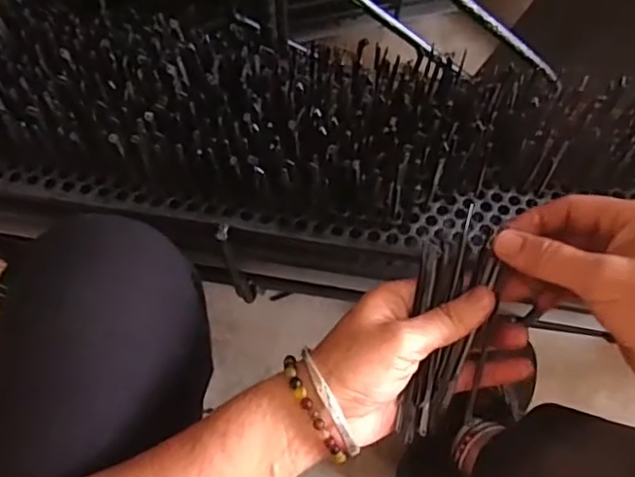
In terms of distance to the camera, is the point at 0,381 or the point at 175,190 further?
the point at 175,190

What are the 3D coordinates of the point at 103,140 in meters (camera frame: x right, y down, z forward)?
(-0.129, -0.058, 0.366)

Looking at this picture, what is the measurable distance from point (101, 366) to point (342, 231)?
6.58 inches

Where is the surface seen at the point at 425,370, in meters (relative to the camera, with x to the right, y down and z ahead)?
(0.059, 0.073, 0.322)

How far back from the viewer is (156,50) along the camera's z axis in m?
0.392

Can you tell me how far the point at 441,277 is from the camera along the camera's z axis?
34.0 centimetres

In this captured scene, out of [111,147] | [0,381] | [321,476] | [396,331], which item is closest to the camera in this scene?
[396,331]

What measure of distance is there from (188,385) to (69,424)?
0.234 ft

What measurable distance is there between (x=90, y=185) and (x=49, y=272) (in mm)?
68

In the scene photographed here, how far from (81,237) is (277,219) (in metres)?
0.121

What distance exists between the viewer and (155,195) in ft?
1.292

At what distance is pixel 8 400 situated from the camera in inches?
12.77

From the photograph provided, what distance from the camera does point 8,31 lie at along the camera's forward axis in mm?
396

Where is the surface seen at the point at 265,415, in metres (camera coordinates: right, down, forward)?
(-0.026, 0.090, 0.295)

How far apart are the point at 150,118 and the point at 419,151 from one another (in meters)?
0.164

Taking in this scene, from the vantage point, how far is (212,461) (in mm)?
285

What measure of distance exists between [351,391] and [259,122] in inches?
6.81

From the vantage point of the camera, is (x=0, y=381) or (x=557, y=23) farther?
(x=557, y=23)

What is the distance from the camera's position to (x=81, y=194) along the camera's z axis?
399mm

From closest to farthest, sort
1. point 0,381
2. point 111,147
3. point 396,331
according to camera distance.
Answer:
point 396,331
point 0,381
point 111,147

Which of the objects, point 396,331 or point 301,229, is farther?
point 301,229

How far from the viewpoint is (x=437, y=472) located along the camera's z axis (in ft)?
2.190

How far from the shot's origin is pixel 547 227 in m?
0.331
